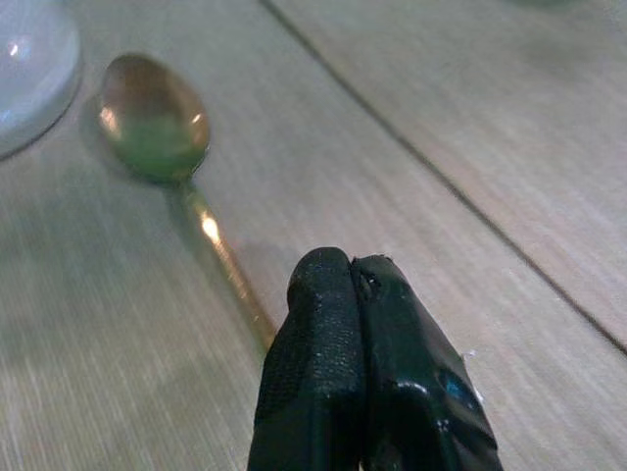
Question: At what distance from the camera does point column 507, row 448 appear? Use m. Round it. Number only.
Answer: 0.14

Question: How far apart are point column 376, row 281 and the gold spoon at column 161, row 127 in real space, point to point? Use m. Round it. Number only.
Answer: 0.14

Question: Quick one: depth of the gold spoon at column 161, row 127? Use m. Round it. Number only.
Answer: 0.17

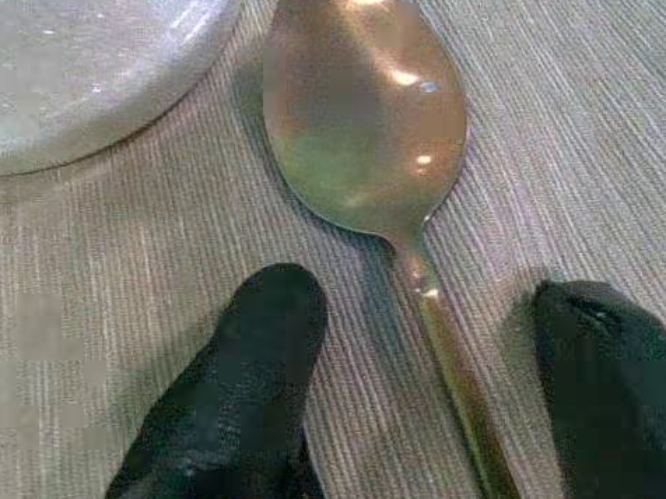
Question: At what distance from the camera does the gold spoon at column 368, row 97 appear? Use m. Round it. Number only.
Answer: 0.11

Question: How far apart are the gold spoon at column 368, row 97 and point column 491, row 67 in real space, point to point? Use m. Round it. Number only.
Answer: 0.03

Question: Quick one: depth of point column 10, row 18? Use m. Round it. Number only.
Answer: 0.12

